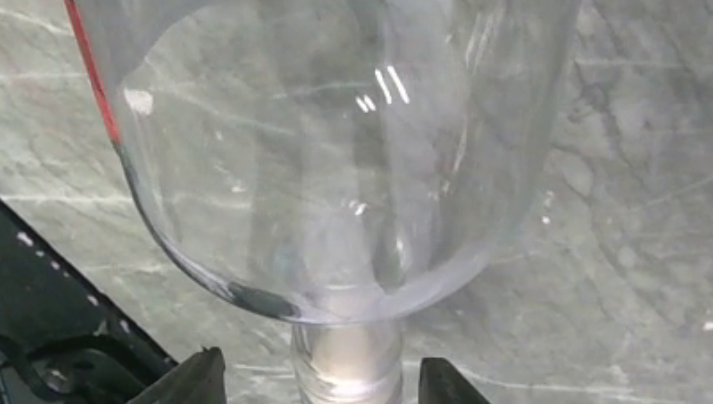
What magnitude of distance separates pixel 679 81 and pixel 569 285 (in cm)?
8.6

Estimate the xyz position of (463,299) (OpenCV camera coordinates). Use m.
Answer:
(0.039, 0.036, 0.281)

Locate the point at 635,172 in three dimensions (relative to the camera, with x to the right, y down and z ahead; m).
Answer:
(0.082, -0.008, 0.229)

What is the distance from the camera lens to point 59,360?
1.103 feet

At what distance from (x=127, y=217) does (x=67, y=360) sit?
0.329 ft

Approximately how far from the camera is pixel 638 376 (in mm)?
298

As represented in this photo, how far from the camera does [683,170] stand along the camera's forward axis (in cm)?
22.6

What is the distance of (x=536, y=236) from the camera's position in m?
0.253

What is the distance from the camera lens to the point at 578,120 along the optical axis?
0.719 ft

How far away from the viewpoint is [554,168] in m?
0.233

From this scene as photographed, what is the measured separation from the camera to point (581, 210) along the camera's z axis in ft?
0.794

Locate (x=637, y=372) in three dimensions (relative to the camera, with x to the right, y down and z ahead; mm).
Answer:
(109, 66, 298)

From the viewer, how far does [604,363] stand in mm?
296

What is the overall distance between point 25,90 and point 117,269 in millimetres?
83

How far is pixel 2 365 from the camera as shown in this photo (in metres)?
0.343
